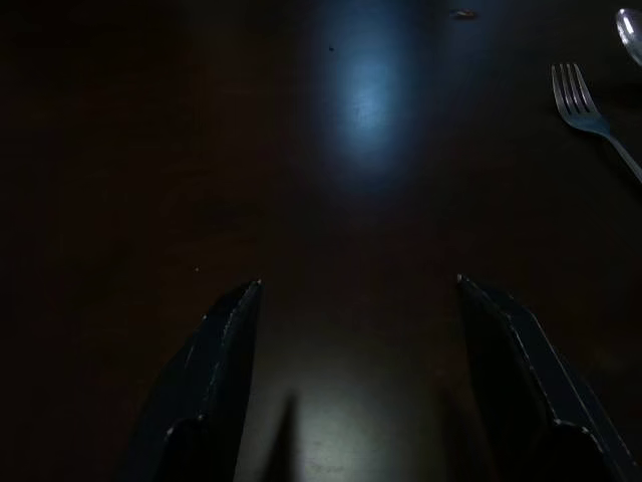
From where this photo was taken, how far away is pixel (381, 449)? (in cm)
Roughly 13.7 cm.
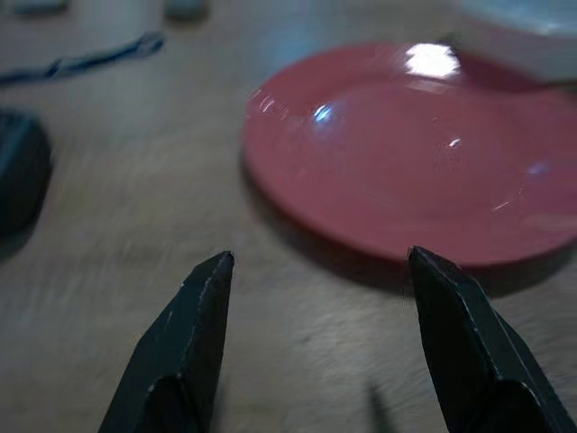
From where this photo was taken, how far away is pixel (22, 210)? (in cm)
Roughly 19.3 cm.
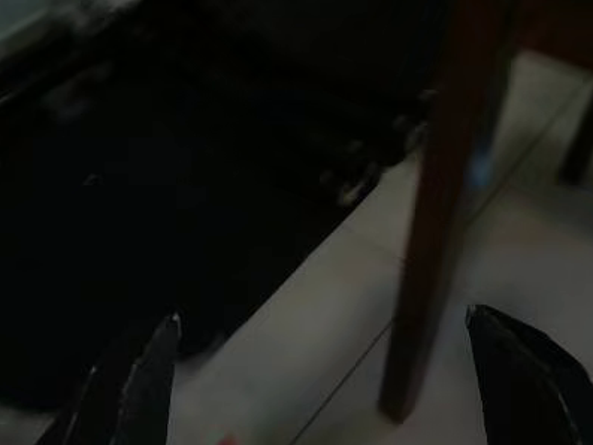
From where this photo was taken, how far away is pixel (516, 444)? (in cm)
Roughly 9.2 cm.
